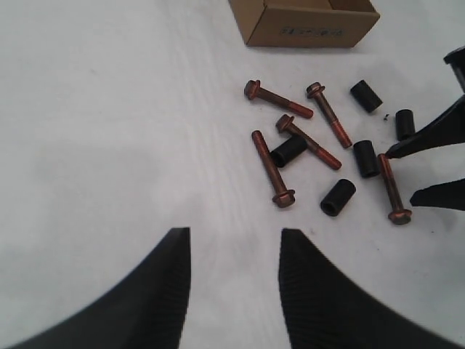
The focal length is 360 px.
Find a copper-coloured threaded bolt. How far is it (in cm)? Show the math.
Position in the image: (315, 90)
Endpoints: (311, 85), (352, 143)
Span in the image = sqrt((352 - 311)^2 + (143 - 85)^2) = 71 px
True span ≈ 7.3 cm
Depth = focal length * true span / span in the image = 360 * 7.3 / 71 = 37.0 cm
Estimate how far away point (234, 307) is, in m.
0.264
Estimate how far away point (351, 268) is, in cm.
31.2
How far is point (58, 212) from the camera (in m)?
0.256
